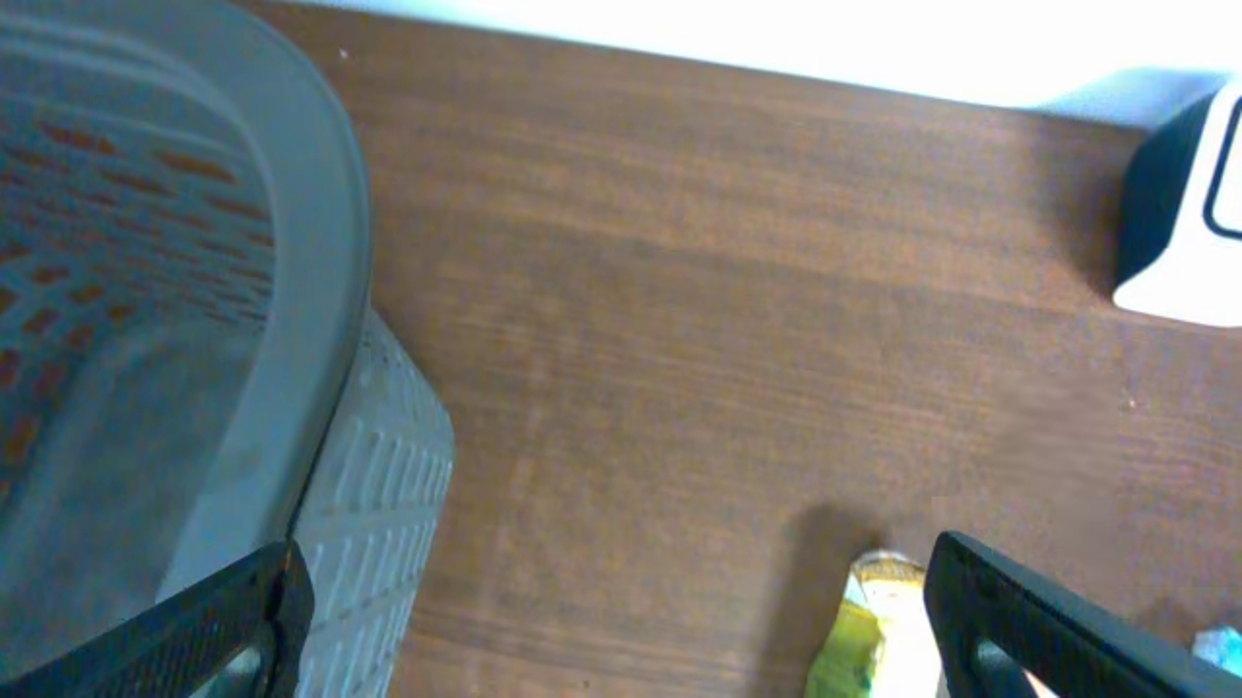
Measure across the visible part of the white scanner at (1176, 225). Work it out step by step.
Physical size: about 13.0 cm
Edge pixels: (1176, 115), (1176, 318)
Size in pixels = 318 - 115 = 203 px
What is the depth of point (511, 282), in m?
0.421
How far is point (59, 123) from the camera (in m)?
0.200
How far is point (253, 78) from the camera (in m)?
0.142
